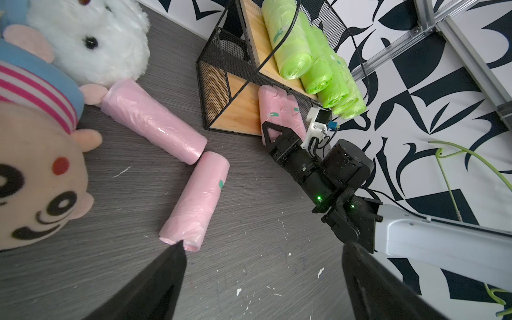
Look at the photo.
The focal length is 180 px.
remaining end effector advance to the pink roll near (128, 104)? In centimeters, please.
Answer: 17.1 centimeters ahead.
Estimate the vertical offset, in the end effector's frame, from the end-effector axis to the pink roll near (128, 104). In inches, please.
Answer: Go 1.5 inches up.
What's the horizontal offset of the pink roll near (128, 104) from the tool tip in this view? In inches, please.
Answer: From here, 6.7 inches to the left.
